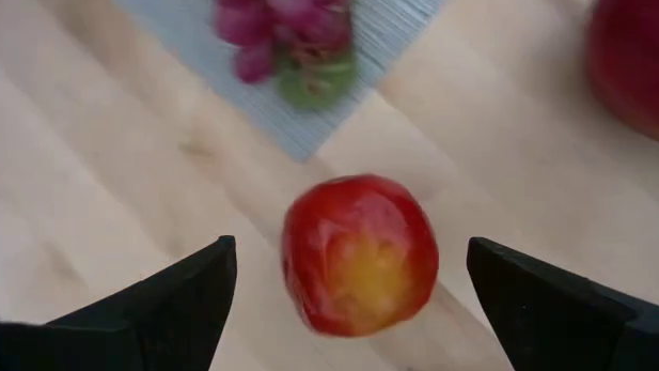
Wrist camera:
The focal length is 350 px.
The surface at [357, 123] has a depth from the camera of seventeen centimetres.
The distance from the camera to the surface at [89, 223] is nineteen centimetres.
From the viewpoint of this photo, the surface at [538, 79] is sixteen centimetres away.
In the real scene, the surface at [283, 114] and the surface at [624, 312] are separated by fifteen centimetres, point to point.
Of the surface at [624, 312] and the surface at [283, 114], the one in front from the camera's view is the surface at [624, 312].
